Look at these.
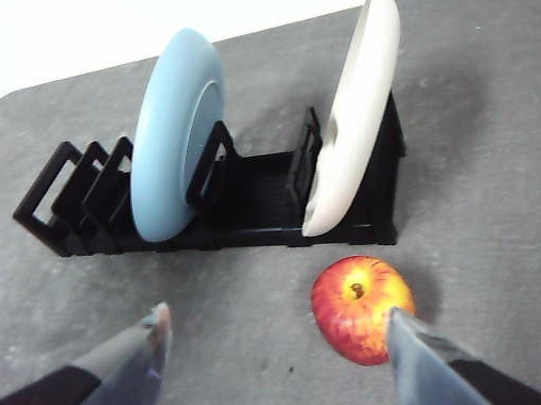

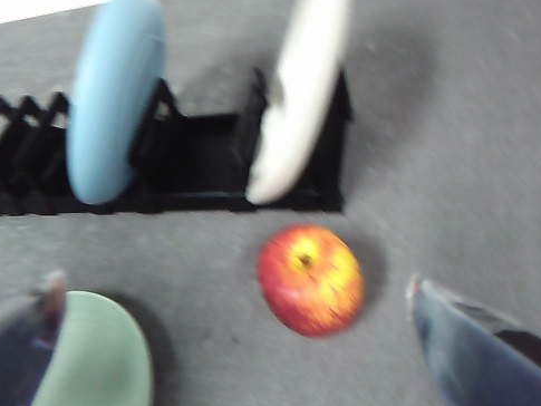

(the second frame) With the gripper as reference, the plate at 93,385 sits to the left.
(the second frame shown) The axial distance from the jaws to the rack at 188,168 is 369 mm.
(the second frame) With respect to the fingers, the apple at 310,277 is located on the right.
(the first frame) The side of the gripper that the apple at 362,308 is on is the right.
